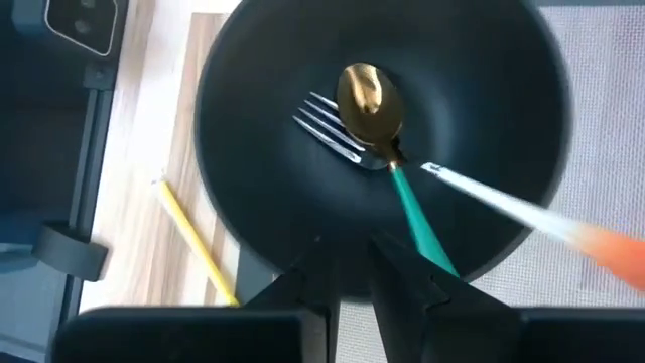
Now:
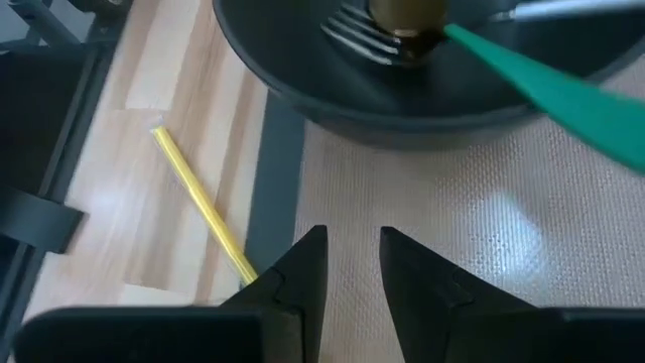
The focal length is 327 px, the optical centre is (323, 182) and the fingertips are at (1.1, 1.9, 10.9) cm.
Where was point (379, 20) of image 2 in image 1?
[343, 125]
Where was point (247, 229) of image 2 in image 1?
[236, 276]
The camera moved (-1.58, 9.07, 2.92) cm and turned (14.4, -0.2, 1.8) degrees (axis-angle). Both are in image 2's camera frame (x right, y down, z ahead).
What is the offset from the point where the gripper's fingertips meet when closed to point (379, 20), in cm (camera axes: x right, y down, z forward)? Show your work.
Match in image 1: (343, 125)
Lens distortion: small
Without the rotation = (343, 125) rotated by (-14.4, 0.2, -1.8) degrees = (343, 207)
Disparity in y = 207 − 20 = 187 px
Pixels from centre = 207 − 182 = 25 px
Depth = (focal length × move down − pixels from centre × move ahead) ÷ disparity = (327 × 9.07 − 25 × 2.92) ÷ 187 = (2965.89 − 73) ÷ 187 = 2892.89 ÷ 187 = 15.5 cm
Right of the camera = (x − centre x) × depth ÷ focal length = (379 − 323) × 15.5 ÷ 327 = 2.7 cm
Down from the camera = (y − centre y) × depth ÷ focal length = (20 − 182) × 15.5 ÷ 327 = -7.7 cm
Offset = (right, down, depth) − fingertips = (2.7, -7.7, 15.5) − (1.1, 1.9, 10.9) = (1.6, -9.6, 4.6) cm
Between the fingers? no
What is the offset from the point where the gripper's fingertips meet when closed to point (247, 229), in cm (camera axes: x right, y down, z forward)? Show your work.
Match in image 1: (236, 276)
Lens distortion: small
Without the rotation = (236, 276) rotated by (-14.4, 0.2, -1.8) degrees = (232, 377)
Disparity in y = 377 − 229 = 148 px
Pixels from centre = 377 − 182 = 195 px
Depth = (focal length × move down − pixels from centre × move ahead) ÷ disparity = (327 × 9.07 − 195 × 2.92) ÷ 148 = (2965.89 − 569.4) ÷ 148 = 2396.49 ÷ 148 = 16.2 cm
Right of the camera = (x − centre x) × depth ÷ focal length = (247 − 323) × 16.2 ÷ 327 = -3.8 cm
Down from the camera = (y − centre y) × depth ÷ focal length = (229 − 182) × 16.2 ÷ 327 = 2.3 cm
Offset = (right, down, depth) − fingertips = (-3.8, 2.3, 16.2) − (1.1, 1.9, 10.9) = (-4.9, 0.4, 5.3) cm
Between the fingers? no
